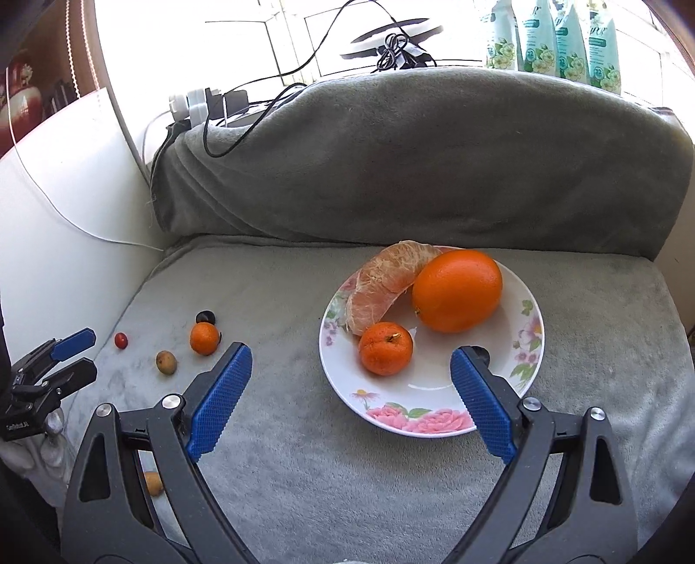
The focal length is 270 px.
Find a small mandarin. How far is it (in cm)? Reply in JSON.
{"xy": [386, 348], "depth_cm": 18.3}
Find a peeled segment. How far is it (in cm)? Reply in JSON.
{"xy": [382, 277], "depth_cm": 21.9}
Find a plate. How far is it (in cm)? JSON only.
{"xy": [532, 313], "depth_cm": 17.6}
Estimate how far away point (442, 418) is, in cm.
14.6
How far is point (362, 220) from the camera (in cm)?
30.4
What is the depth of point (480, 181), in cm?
23.1
